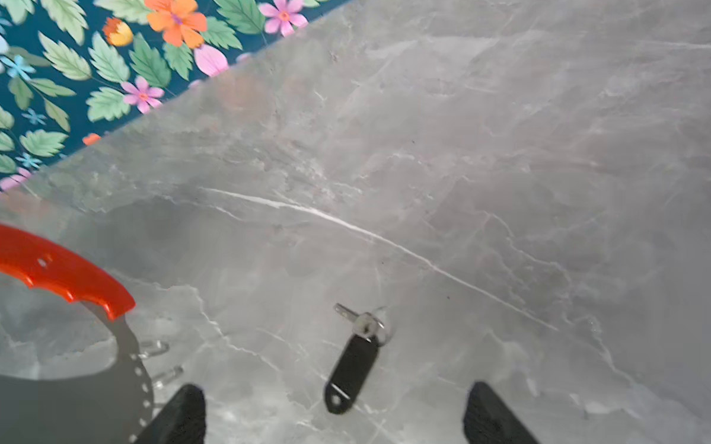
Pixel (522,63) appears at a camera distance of 309 mm.
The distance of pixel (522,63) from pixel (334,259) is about 203 mm.
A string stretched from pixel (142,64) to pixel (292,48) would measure 232 mm.
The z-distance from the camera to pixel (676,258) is 217 mm.
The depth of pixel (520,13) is 331 mm.
